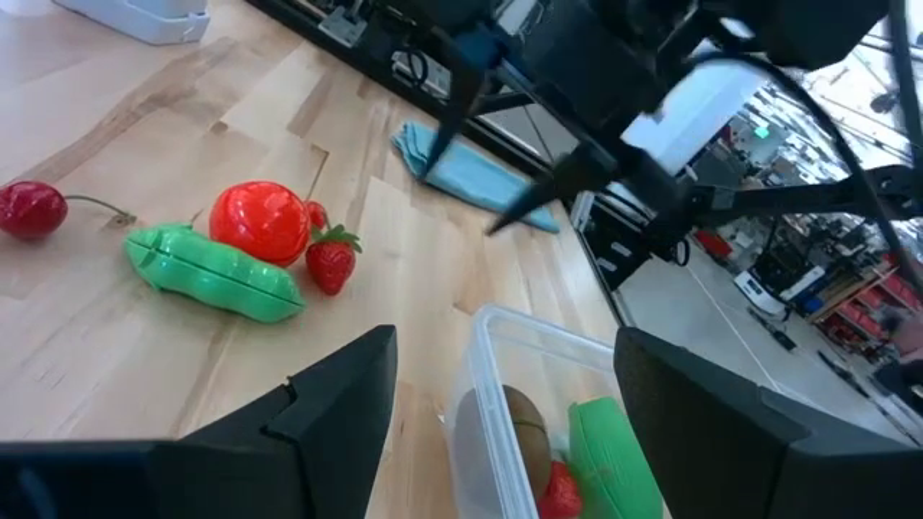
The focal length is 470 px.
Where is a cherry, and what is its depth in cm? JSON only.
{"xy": [31, 209], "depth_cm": 21.4}
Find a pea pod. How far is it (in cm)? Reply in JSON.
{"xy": [214, 271], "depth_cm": 23.3}
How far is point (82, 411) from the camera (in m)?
0.186
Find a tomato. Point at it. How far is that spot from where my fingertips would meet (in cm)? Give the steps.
Where the fingertips would meet: pixel (508, 345), depth ≈ 11.0 cm
Tomato: pixel (260, 221), depth ≈ 26.3 cm
Forward = object depth − fingertip depth = 26.3 − 11.0 = 15.3 cm
Right of the fingertips ≈ -12.6 cm
Down from the fingertips ≈ -4.3 cm
Distance = √(forward² + right² + down²) = √(15.3² + (-12.6)² + (-4.3)²) = 20.3 cm
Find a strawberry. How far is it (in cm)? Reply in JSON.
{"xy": [330, 265], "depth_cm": 30.3}
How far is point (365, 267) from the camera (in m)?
0.364
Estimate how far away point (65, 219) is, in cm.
24.3
